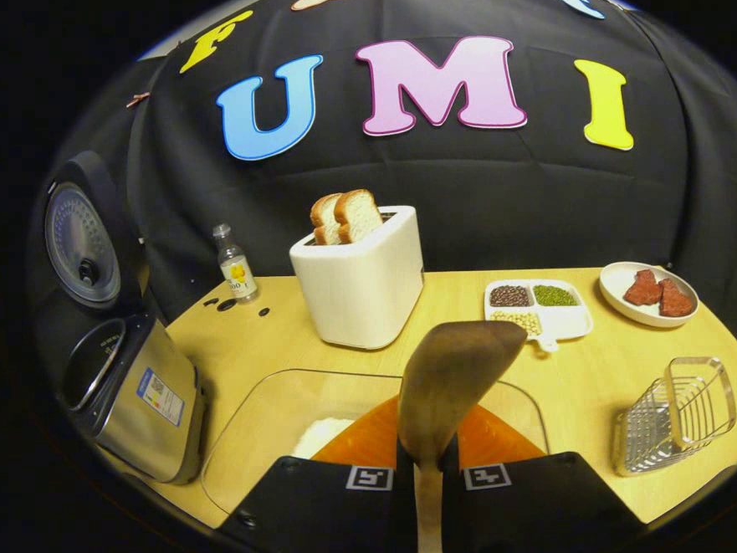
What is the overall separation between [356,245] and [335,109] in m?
0.438

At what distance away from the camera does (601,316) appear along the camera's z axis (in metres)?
0.287

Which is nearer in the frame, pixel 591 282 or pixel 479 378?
pixel 479 378

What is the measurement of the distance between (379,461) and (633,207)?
0.804m

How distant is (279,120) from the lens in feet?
1.706

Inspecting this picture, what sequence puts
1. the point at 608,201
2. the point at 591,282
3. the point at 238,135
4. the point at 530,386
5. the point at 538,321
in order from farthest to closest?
the point at 238,135 → the point at 608,201 → the point at 591,282 → the point at 538,321 → the point at 530,386

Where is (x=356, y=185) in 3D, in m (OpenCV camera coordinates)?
(-0.033, -0.230, 0.570)

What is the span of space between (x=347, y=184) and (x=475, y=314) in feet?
1.372

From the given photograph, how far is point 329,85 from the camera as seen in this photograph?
1.502 feet

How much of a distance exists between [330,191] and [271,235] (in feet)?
0.718

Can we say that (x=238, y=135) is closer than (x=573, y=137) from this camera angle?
No

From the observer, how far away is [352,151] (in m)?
0.532

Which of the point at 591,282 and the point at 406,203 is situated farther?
the point at 406,203

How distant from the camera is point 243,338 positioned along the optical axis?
0.441 m

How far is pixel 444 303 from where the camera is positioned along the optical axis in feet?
1.402

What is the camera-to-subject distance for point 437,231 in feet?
1.913

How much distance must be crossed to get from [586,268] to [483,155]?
0.356 metres

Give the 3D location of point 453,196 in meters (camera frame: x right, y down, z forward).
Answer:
(0.179, -0.200, 0.535)

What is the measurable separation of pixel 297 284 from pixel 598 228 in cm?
75.3

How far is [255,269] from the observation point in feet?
2.467

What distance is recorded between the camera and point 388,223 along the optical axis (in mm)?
355

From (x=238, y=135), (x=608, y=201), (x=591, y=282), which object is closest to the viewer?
(x=591, y=282)

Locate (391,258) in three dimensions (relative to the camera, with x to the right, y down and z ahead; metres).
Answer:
(0.029, -0.026, 0.333)
